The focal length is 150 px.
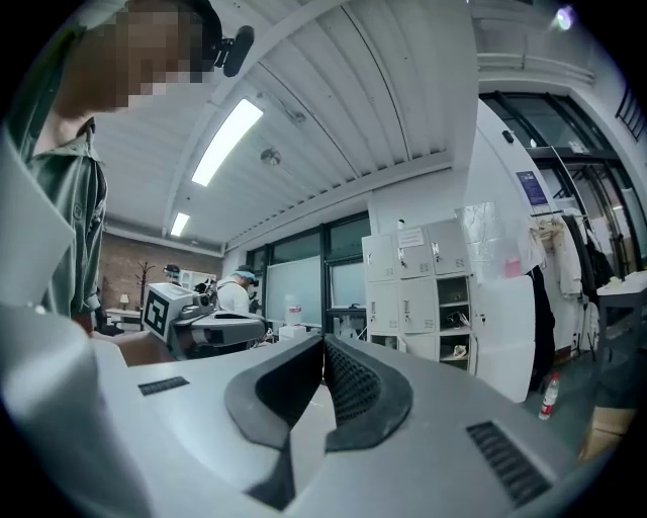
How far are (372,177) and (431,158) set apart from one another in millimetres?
806

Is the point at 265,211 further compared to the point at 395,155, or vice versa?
the point at 265,211

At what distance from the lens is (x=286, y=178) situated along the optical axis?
201.1 centimetres

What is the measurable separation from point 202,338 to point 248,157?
6.901ft

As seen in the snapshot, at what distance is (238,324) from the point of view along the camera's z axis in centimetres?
17.9

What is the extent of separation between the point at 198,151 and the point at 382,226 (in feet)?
8.127

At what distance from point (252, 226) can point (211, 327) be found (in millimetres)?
3670

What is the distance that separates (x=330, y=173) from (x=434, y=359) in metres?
2.363

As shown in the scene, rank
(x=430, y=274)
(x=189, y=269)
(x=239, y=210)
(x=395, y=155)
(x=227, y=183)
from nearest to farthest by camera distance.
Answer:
(x=430, y=274)
(x=395, y=155)
(x=227, y=183)
(x=239, y=210)
(x=189, y=269)

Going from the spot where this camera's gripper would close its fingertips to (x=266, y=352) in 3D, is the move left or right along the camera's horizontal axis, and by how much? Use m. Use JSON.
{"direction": "left", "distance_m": 0.023}

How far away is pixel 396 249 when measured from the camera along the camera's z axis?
1.273 meters

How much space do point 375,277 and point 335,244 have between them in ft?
4.726

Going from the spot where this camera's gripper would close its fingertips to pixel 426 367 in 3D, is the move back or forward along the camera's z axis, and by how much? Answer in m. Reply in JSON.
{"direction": "back", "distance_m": 0.053}

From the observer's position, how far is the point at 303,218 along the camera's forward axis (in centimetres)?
264.7

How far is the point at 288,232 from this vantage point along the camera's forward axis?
123.94 inches

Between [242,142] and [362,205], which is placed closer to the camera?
[242,142]

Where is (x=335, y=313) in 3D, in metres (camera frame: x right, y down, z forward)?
(0.173, 0.819, 2.286)

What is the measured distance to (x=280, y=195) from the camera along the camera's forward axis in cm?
238.7

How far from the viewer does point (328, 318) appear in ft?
7.771

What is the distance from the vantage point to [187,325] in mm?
158

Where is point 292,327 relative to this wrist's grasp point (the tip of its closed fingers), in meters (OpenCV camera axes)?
(-0.433, 0.894, 1.927)

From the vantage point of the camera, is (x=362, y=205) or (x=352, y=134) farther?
(x=362, y=205)

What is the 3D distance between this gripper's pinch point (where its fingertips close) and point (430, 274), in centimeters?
129.3

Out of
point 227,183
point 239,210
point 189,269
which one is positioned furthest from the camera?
point 189,269

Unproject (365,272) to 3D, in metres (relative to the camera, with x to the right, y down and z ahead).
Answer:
(0.390, 0.118, 1.405)

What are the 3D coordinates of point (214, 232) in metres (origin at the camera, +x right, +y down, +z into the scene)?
(-2.853, -0.731, 3.479)

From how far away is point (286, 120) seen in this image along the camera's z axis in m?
1.182
